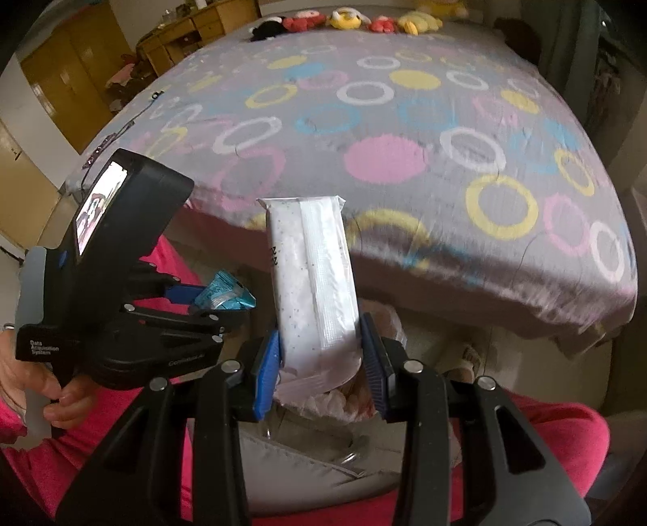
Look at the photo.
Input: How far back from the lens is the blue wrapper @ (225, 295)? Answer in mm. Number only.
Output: 197
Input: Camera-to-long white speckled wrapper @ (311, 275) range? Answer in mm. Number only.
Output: 111
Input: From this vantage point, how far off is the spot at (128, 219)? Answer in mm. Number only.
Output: 73
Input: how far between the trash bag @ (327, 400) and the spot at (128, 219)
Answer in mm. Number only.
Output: 427
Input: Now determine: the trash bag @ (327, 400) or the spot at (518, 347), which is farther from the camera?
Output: spot at (518, 347)
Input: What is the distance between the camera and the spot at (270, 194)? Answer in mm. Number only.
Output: 287
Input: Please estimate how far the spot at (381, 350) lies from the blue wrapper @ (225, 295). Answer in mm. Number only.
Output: 153
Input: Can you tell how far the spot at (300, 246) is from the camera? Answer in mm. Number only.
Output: 118
